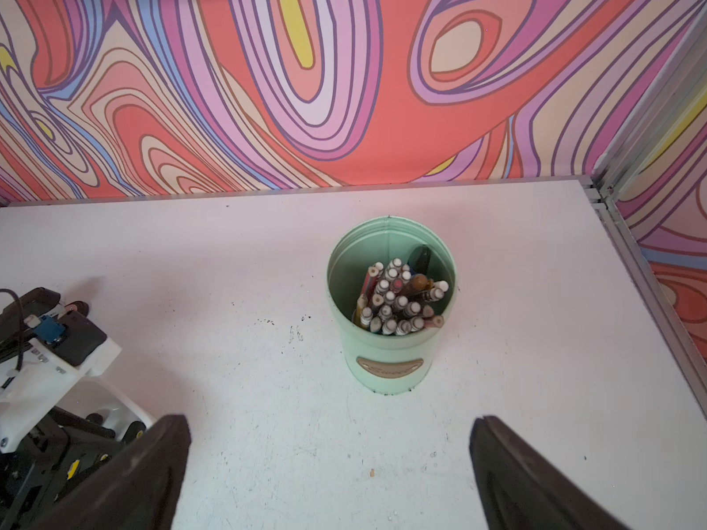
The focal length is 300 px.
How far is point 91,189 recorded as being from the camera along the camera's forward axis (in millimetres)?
591

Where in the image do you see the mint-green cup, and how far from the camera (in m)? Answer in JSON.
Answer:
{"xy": [388, 367], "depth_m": 0.260}

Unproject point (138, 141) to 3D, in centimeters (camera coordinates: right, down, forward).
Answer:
(-38.9, -20.7, 50.9)

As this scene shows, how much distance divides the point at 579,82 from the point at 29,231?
37.81 inches

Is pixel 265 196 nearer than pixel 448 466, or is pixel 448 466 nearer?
pixel 448 466

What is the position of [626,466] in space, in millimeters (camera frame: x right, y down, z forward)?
(251, 173, 292)

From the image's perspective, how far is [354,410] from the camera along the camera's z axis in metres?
0.332

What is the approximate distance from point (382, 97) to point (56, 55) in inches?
19.04

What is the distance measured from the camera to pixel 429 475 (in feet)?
0.971

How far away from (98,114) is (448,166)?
1.965ft

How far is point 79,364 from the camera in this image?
23.9 cm

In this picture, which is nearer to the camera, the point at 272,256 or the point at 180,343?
the point at 180,343

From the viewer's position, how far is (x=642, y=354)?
344 mm

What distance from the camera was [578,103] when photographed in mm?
433

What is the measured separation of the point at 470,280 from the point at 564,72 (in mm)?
278

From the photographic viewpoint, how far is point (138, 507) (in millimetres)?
72

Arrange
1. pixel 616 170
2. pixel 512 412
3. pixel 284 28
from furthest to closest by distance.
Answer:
pixel 616 170 → pixel 284 28 → pixel 512 412

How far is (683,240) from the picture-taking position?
400mm
